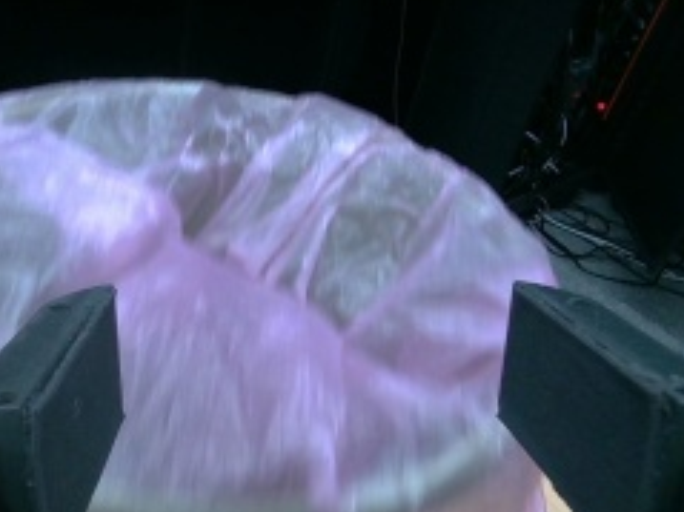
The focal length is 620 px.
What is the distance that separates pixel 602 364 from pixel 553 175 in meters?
2.01

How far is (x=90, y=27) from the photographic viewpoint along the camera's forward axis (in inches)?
47.08

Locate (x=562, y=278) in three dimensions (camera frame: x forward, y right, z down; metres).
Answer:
(1.777, 0.588, 0.065)

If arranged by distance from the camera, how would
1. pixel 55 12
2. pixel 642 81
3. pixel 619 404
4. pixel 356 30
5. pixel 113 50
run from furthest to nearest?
pixel 642 81 > pixel 356 30 > pixel 113 50 > pixel 55 12 > pixel 619 404

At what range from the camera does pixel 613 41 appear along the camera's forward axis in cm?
190.2

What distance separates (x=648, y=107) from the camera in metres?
1.85

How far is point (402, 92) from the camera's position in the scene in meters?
1.71

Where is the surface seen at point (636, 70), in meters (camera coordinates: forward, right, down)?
(1.910, 0.826, -0.527)

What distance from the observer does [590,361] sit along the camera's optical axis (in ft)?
0.28

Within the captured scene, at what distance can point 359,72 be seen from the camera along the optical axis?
164.9cm

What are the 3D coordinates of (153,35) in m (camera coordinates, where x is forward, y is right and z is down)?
(1.302, -0.404, -0.470)

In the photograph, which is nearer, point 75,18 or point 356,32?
point 75,18

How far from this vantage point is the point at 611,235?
2001mm

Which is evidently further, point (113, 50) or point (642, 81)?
point (642, 81)

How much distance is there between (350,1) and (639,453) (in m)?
1.55

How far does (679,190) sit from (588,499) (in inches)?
69.81

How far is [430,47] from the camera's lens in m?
1.63

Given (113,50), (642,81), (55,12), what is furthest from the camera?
(642,81)

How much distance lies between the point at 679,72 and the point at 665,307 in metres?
0.61

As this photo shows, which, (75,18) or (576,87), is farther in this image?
(576,87)

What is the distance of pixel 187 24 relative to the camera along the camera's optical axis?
1335 millimetres

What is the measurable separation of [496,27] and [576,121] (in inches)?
22.32
